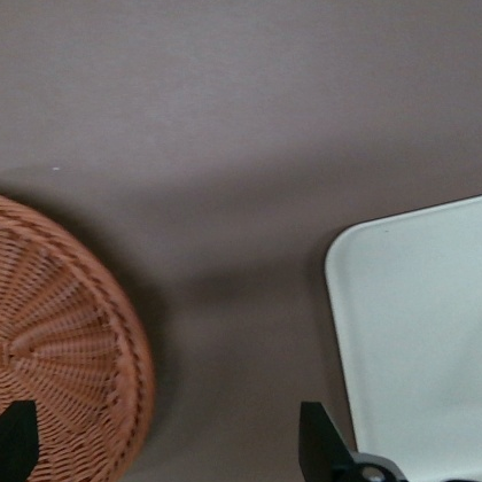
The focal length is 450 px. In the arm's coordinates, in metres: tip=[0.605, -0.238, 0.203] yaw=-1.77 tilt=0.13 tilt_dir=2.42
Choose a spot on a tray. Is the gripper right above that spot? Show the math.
Tray: at (433, 293)
Where the gripper would land: (204, 261)
Error right in the image ≈ 0.184 m
Error up in the image ≈ -0.025 m
Image right, in the arm's axes = (cos(yaw), sin(yaw)) = (cos(-1.77), sin(-1.77)) = (-0.198, -0.980)
Image up, in the arm's axes = (-sin(yaw), cos(yaw)) = (0.980, -0.198)
Move = error right × image right + error up × image up = 0.184 × (-0.198, -0.980) + (-0.025) × (0.980, -0.198) = (-0.061, -0.175) m
New position = tip + move = (0.605, -0.238) + (-0.061, -0.175) = (0.544, -0.413) m
Length of the move = √((-0.061)² + (-0.175)²) = 0.185 m
Lined up (within 0.02 m)? 0.185 ≥ 0.02, so no
